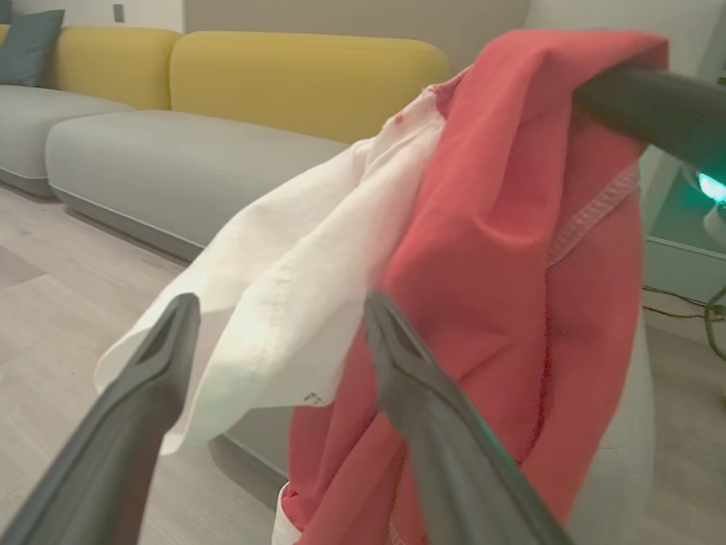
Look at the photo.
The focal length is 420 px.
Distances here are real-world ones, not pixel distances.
Tell me how far it is between the spot at <671, 101> and the spot at <538, 118>.
Answer:
0.036 m
Q: distance between the spot at <417, 82> and the spot at <267, 128>?
Answer:
0.543 m
Judging from the image, how far is the spot at <34, 125> from the spot at <574, 472>?
Answer:
1.865 m
The spot at <538, 118> is how far from the camera?
Answer:
0.134 m
The spot at <574, 472> and the spot at <267, 128>: how much farther off is the second one?
Answer:
1.303 m
The spot at <34, 125> or the spot at <481, 143>, which one's closer?
Answer:
the spot at <481, 143>
Distance of the spot at <671, 101> from the lens?
Answer:
0.131 m
